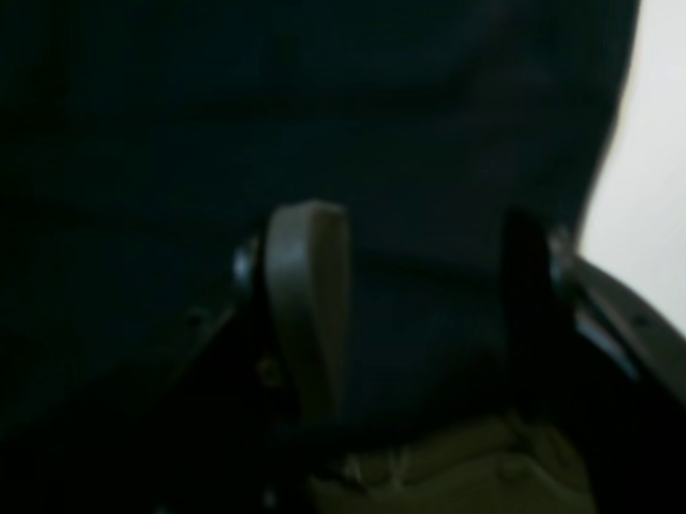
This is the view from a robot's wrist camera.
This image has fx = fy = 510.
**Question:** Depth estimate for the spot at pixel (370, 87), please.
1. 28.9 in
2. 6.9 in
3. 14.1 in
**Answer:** 2. 6.9 in

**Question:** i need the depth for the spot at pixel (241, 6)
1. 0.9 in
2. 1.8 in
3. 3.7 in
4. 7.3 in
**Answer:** 4. 7.3 in

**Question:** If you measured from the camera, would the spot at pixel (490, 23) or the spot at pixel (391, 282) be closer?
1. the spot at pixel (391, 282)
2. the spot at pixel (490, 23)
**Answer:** 1. the spot at pixel (391, 282)

